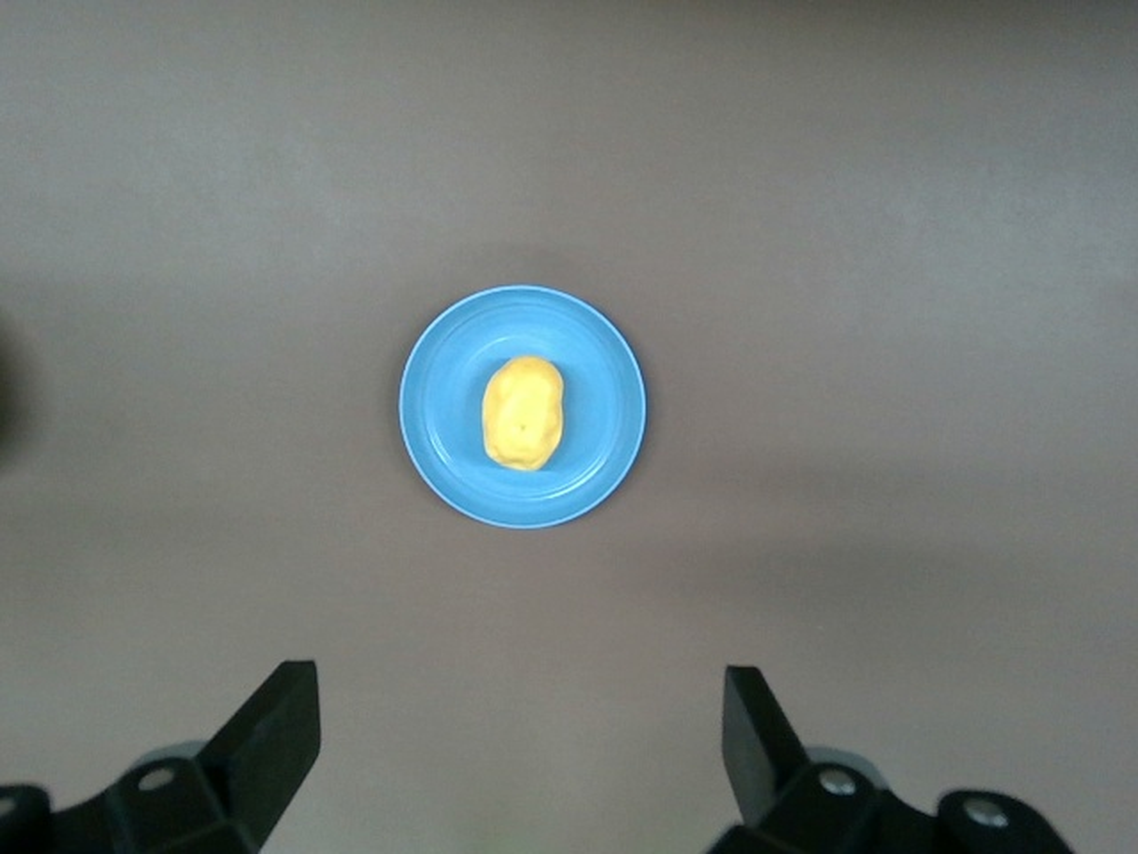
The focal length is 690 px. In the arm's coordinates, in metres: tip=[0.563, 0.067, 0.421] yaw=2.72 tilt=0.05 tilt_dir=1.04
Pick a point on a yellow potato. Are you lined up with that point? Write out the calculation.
Yellow potato: pixel (523, 417)
Spot straight below the gripper: (557, 428)
Error right in the image ≈ -0.026 m
Error up in the image ≈ 0.010 m
Image right, in the arm's axes = (cos(yaw), sin(yaw)) = (cos(2.72), sin(2.72)) = (-0.912, 0.409)
Image up, in the arm's axes = (-sin(yaw), cos(yaw)) = (-0.409, -0.912)
Move = error right × image right + error up × image up = -0.026 × (-0.912, 0.409) + 0.010 × (-0.409, -0.912) = (0.020, -0.020) m
Target = tip + move = (0.563, 0.067) + (0.020, -0.020) = (0.583, 0.047) m
Length of the move = √(0.020² + (-0.020)²) = 0.028 m
Lined up (within 0.02 m)? 0.028 ≥ 0.02, so no
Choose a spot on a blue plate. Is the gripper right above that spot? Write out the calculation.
Blue plate: pixel (500, 324)
Spot straight below the gripper: (557, 428)
Error right in the image ≈ -0.046 m
Error up in the image ≈ 0.080 m
Image right, in the arm's axes = (cos(yaw), sin(yaw)) = (cos(2.72), sin(2.72)) = (-0.912, 0.409)
Image up, in the arm's axes = (-sin(yaw), cos(yaw)) = (-0.409, -0.912)
Move = error right × image right + error up × image up = -0.046 × (-0.912, 0.409) + 0.080 × (-0.409, -0.912) = (0.009, -0.092) m
Target = tip + move = (0.563, 0.067) + (0.009, -0.092) = (0.572, -0.025) m
Length of the move = √(0.009² + (-0.092)²) = 0.092 m
Lined up (within 0.02 m)? 0.092 ≥ 0.02, so no
